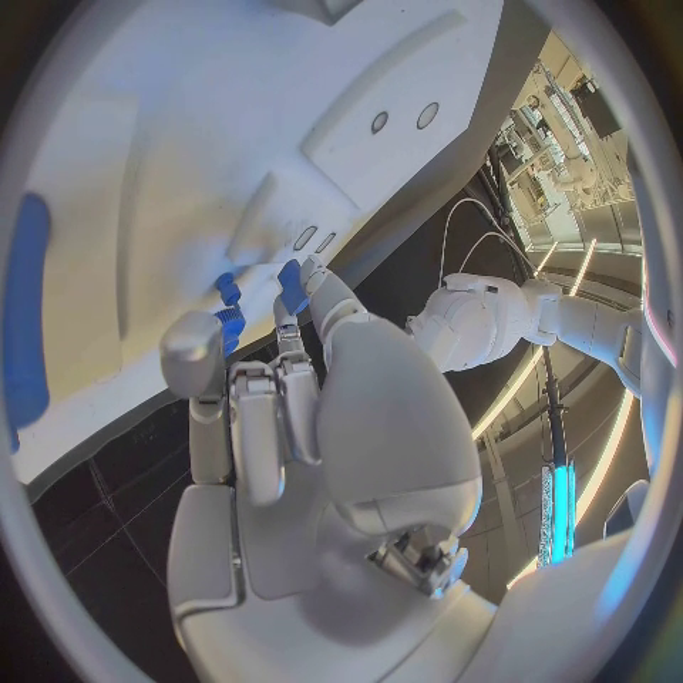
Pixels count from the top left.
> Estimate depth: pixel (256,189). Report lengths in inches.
Roughly 3.2 inches.
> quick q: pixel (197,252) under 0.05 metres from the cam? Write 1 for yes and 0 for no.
0
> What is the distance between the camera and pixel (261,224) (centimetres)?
Roughly 9.8 centimetres.
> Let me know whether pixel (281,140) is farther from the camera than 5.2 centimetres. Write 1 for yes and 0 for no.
1
